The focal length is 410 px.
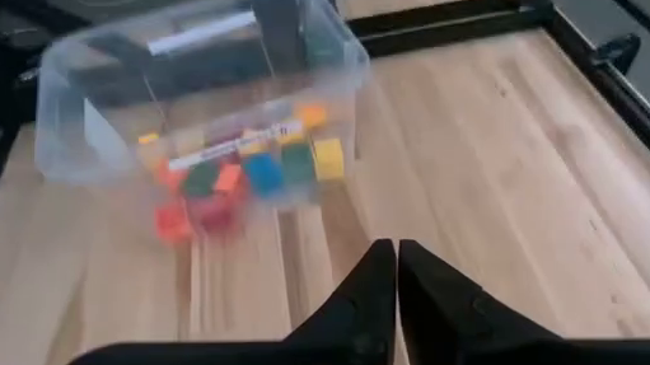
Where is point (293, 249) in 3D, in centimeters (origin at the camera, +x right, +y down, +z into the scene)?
(-3.0, 6.5, 40.4)

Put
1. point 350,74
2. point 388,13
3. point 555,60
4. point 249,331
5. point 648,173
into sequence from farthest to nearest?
1. point 388,13
2. point 555,60
3. point 648,173
4. point 249,331
5. point 350,74

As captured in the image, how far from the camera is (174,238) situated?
0.425 meters

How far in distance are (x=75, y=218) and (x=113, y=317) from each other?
0.136 meters

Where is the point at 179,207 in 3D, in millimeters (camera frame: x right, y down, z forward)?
(-129, 23, 381)

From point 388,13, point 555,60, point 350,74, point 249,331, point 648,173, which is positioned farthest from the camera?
point 388,13

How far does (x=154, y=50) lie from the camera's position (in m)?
0.430

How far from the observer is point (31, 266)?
0.432 meters

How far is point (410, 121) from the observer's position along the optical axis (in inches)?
19.24

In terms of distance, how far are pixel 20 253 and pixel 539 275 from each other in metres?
0.509

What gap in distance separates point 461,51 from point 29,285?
1.855ft

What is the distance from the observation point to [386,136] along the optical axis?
1.572 feet

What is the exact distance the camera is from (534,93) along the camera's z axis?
49.3cm

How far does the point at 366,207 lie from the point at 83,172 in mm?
246

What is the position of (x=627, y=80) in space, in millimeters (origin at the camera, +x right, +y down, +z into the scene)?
(370, -125, 473)

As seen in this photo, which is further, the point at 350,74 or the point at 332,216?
the point at 332,216

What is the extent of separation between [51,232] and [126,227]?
3.19 inches

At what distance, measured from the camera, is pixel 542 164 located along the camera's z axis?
42.7 cm

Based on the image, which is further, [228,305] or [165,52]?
[165,52]

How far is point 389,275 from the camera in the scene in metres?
0.082

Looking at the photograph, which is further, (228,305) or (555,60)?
(555,60)

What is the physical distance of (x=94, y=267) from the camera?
422 mm

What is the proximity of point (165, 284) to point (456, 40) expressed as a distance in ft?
1.567
